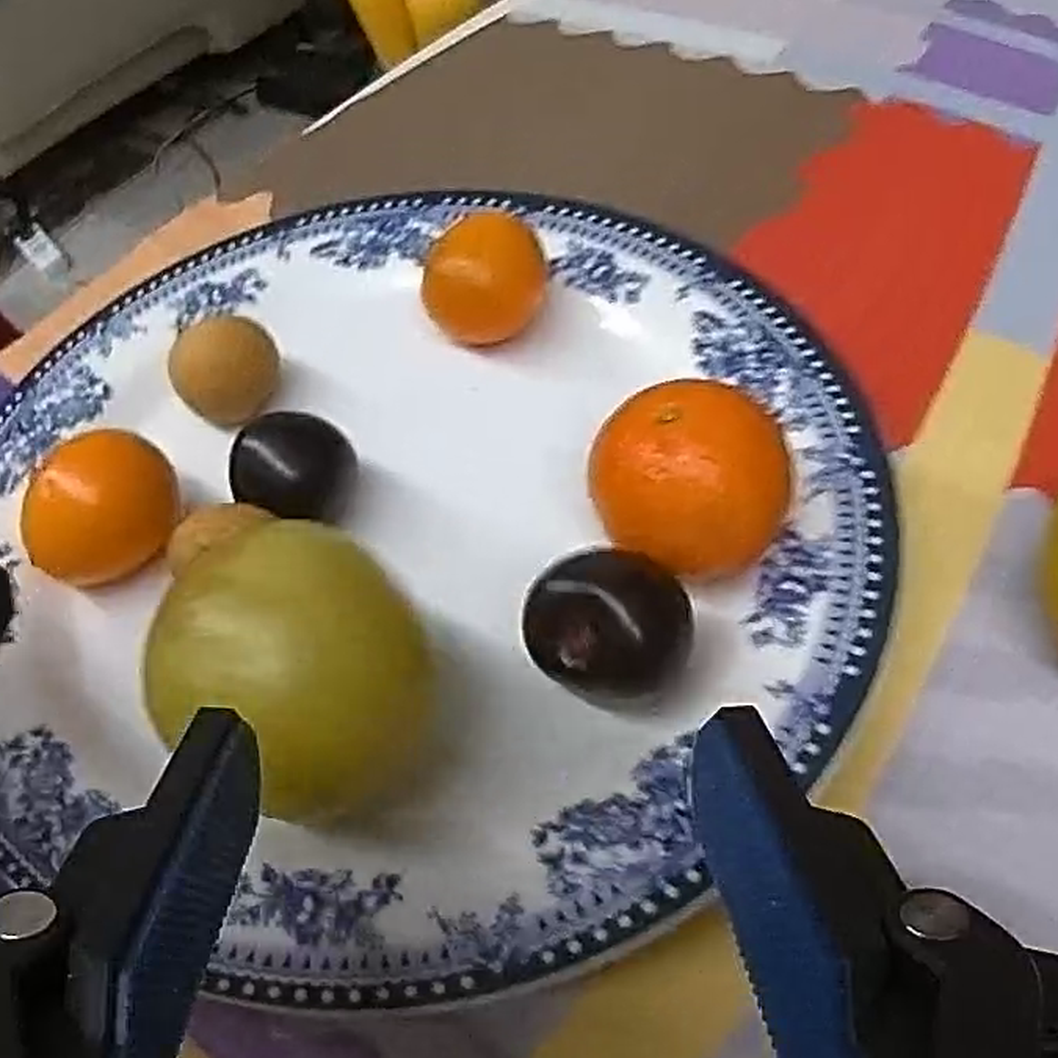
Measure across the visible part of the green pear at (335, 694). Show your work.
Physical size ≈ 5.0 cm
Edges: (172, 579), (426, 758)
Apparent size = √((426 − 172)² + (758 − 579)²) = 311 px
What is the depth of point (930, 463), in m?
0.209
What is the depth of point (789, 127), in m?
0.316
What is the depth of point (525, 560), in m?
0.200
